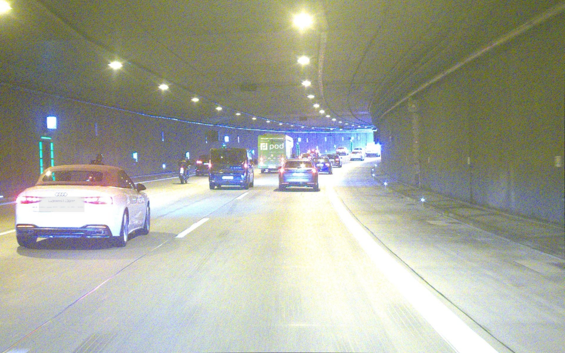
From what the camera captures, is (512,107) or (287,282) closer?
(287,282)

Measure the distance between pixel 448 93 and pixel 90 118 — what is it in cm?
2183

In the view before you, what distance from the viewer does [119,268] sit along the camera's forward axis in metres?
14.1

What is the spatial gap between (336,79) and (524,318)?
3746 cm

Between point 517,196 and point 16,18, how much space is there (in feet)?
44.0

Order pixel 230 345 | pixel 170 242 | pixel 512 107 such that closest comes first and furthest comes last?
pixel 230 345, pixel 170 242, pixel 512 107

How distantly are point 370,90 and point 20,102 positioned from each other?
2257cm

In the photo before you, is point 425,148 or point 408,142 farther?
point 408,142

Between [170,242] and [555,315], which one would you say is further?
[170,242]

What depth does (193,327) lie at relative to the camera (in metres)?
9.17

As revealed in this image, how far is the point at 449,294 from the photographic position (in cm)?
1164

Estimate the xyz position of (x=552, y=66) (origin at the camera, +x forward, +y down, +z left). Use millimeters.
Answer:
(20071, -2105, -5420)

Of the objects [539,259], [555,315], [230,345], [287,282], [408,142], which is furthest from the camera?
[408,142]

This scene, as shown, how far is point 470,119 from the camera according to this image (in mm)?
30075

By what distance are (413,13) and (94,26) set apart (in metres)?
8.44

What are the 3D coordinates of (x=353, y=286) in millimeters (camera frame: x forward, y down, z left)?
(12296, 1377, -885)

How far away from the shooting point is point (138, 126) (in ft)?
206

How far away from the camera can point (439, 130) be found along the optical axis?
37916 millimetres

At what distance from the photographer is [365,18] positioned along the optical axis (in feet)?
87.5

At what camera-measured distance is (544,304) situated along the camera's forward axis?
1088 centimetres

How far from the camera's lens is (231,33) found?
2866 centimetres

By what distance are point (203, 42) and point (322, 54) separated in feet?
20.5

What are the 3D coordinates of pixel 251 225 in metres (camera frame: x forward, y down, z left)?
(23.13, 1.20, 0.66)
